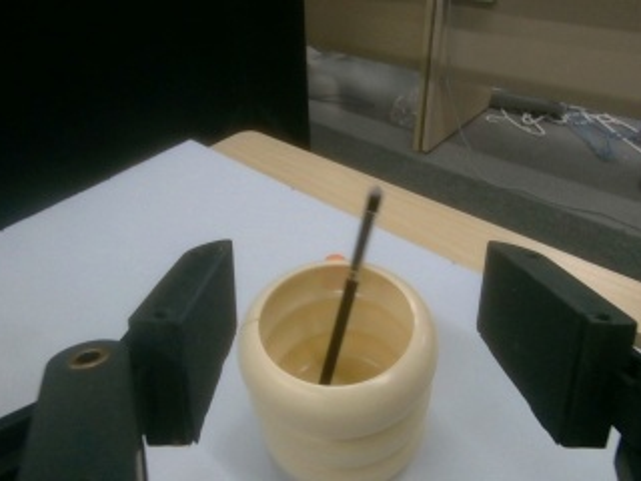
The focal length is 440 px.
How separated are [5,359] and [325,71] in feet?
8.035

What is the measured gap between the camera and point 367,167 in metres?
1.791

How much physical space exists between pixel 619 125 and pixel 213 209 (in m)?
2.127

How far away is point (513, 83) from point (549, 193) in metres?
0.427

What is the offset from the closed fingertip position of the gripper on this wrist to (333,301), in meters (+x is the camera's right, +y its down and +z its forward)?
(0.000, 0.029, 0.157)

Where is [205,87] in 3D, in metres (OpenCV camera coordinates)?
(-0.305, -0.406, 1.147)

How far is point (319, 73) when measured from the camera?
97.95 inches

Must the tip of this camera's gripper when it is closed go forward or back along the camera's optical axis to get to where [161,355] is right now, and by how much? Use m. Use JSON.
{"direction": "back", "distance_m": 0.044}

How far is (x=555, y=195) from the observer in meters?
1.583

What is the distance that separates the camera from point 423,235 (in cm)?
44.2

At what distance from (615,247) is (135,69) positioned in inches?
58.00

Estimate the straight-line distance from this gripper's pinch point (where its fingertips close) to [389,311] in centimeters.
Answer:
14.8

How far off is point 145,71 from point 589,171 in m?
1.610

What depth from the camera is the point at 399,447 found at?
0.737 feet

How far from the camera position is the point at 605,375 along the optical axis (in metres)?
0.070

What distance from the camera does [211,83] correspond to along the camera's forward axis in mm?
1156

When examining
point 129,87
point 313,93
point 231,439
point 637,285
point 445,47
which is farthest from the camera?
point 313,93

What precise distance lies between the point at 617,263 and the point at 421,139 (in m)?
0.840

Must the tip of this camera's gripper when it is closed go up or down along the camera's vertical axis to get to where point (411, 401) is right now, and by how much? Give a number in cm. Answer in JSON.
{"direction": "down", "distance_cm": 6.7}

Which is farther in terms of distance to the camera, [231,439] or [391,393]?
[231,439]

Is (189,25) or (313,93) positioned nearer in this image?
(189,25)

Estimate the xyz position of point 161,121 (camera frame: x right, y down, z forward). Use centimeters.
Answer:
(-40.0, -30.0, 108.7)

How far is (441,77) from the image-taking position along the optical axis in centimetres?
161.3

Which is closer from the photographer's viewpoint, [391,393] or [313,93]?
[391,393]

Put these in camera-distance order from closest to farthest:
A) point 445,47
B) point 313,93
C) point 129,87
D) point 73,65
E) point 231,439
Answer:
point 231,439, point 73,65, point 129,87, point 445,47, point 313,93

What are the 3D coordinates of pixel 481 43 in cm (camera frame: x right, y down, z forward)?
(53.7, -65.7, 144.5)

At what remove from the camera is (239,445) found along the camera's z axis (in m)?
0.270
